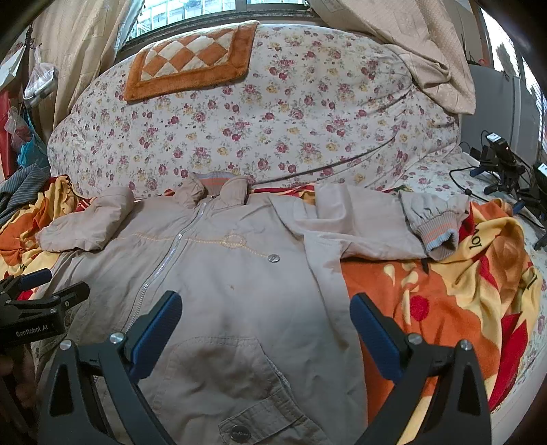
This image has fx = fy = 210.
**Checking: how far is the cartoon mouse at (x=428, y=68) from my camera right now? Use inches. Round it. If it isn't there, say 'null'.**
null

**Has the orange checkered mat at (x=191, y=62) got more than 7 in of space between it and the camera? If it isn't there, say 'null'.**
Yes.

